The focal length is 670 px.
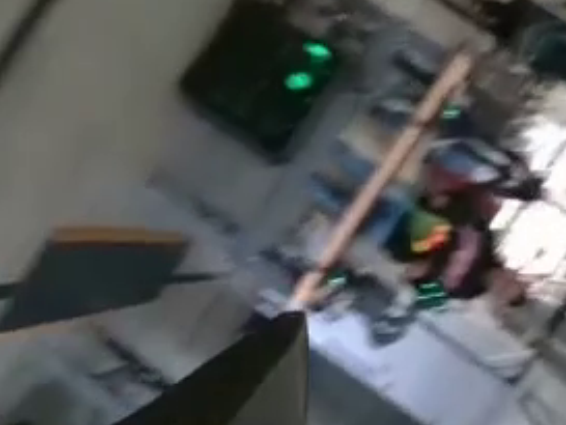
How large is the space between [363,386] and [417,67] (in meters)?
1.429

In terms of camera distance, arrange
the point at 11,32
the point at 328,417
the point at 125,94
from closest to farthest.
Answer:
the point at 11,32, the point at 125,94, the point at 328,417

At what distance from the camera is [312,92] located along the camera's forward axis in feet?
9.120

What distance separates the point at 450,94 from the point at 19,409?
96.71 inches

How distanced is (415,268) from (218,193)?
2.972 ft

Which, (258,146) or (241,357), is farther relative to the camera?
(258,146)

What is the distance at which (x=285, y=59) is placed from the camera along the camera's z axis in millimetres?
2800

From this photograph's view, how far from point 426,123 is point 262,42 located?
75.2 cm

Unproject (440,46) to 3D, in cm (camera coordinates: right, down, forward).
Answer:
(62.8, -65.7, 261.4)

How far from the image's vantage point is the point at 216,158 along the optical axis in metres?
2.955

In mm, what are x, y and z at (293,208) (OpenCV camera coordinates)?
(55, -17, 2905)

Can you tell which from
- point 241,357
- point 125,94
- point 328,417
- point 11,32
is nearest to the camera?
point 241,357

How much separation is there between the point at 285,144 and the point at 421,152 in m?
0.571

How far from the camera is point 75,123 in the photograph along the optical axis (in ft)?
7.917

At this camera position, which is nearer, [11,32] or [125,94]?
[11,32]

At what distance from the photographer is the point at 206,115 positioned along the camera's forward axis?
2939mm

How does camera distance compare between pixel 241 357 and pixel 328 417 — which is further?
pixel 328 417

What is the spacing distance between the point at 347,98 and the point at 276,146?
1.175 feet

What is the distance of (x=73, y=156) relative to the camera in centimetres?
253.5

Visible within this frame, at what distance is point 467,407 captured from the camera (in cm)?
293.0

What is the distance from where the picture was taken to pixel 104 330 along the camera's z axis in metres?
3.207

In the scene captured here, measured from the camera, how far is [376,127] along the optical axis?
2.770m

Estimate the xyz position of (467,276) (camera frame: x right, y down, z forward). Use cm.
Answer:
(79.1, 27.4, 278.7)
